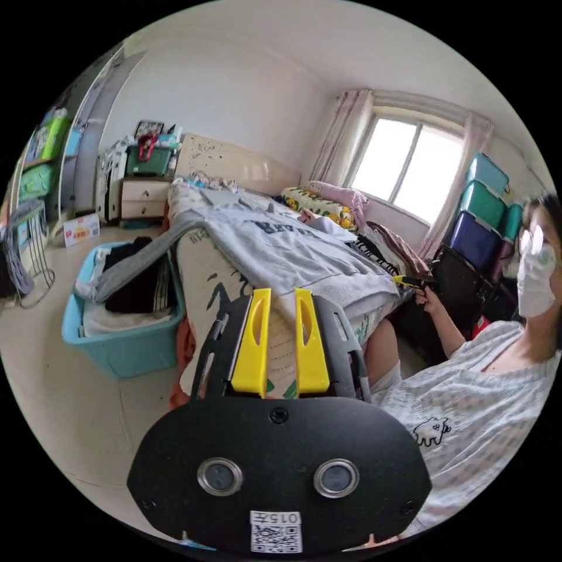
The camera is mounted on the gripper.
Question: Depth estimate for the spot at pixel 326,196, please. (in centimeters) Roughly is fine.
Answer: around 221 centimeters

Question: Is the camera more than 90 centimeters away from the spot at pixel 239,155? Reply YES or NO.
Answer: YES

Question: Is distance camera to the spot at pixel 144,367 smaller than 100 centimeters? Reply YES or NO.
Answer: YES

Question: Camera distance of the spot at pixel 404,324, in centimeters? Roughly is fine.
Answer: around 153 centimeters

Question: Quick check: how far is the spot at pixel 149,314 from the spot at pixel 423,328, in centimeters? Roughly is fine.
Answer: around 216 centimeters

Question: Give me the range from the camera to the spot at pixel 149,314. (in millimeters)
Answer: around 496 millimeters

